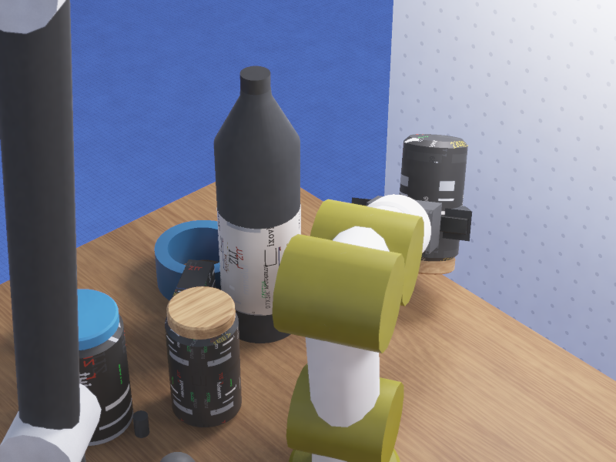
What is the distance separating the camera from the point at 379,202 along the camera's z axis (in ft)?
3.780

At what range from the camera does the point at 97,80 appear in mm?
3390

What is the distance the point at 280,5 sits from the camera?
3.782m

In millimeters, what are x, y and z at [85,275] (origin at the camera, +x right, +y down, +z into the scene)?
(-262, 52, 1427)

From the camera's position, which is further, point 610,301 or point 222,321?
point 610,301

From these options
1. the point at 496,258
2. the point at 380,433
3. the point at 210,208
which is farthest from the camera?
the point at 496,258

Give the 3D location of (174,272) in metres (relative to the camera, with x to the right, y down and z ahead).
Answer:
(-0.150, 0.046, 1.357)

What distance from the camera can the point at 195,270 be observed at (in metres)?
1.320

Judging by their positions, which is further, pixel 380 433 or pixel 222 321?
pixel 222 321

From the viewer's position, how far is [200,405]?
1199mm

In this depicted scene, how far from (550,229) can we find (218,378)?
63.8 centimetres

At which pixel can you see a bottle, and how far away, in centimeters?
(256,202), 121.9 centimeters

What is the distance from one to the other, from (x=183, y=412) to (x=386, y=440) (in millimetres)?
239

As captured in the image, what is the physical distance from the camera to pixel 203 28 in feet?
11.978

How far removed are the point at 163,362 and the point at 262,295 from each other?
0.131m

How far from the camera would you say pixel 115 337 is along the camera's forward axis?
1.149 metres

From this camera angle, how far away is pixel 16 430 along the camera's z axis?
0.922m

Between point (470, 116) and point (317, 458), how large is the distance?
0.704 meters
